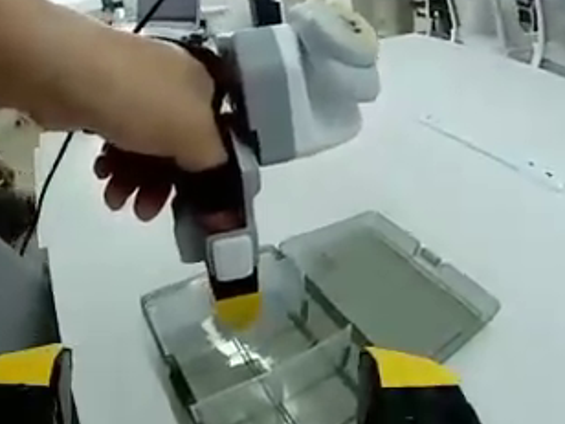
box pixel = x=277, y=410
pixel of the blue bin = Not visible.
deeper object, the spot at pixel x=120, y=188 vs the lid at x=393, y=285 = lid at x=393, y=285
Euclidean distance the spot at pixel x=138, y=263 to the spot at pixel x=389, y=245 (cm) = 25
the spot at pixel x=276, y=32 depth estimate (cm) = 16
